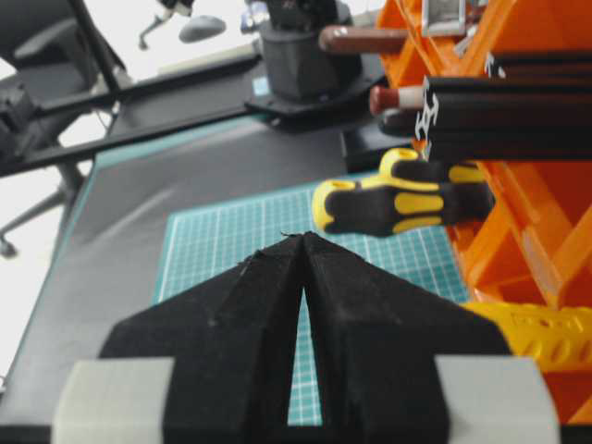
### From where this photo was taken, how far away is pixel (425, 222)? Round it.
The camera is 30 centimetres from pixel (425, 222).

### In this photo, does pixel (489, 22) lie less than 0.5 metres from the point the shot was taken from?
Yes

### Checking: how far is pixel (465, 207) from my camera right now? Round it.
It's about 30 centimetres away.

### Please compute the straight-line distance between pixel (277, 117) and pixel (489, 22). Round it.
It's about 56 centimetres.

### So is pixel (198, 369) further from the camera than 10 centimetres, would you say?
No

